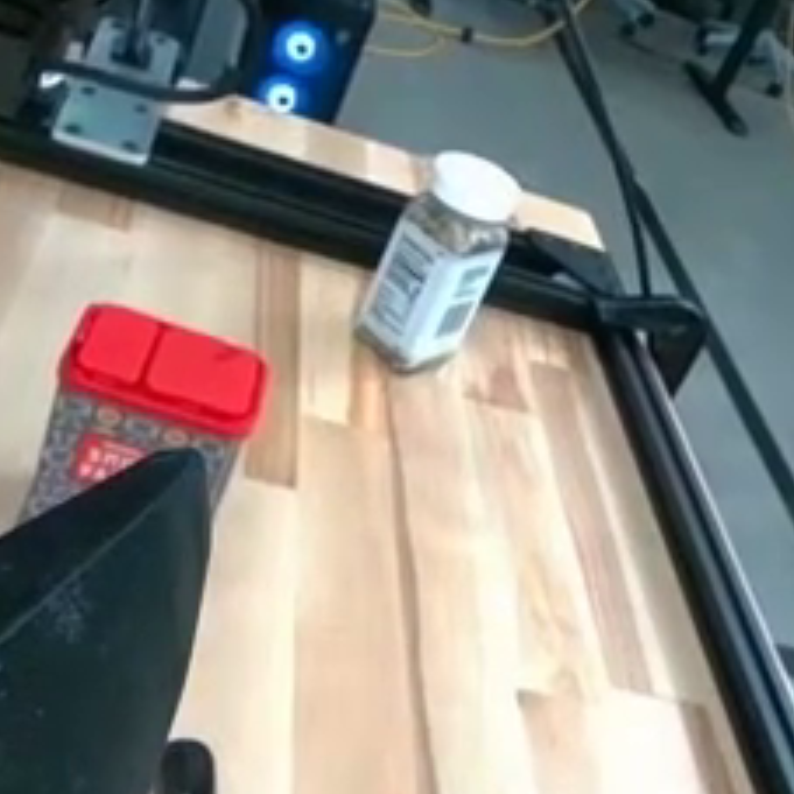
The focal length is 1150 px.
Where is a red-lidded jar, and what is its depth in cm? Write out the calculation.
Pixel: (155, 407)
Opposite edges: (55, 406), (237, 454)
Size in the image = sqrt((237 - 55)^2 + (454 - 406)^2) = 188 px
Real size: about 6.0 cm
Distance = focal length * real size / size in the image = 1150 * 6.0 / 188 = 36.7 cm
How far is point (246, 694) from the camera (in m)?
0.382
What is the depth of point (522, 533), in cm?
51.4
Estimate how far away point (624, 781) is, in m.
0.417
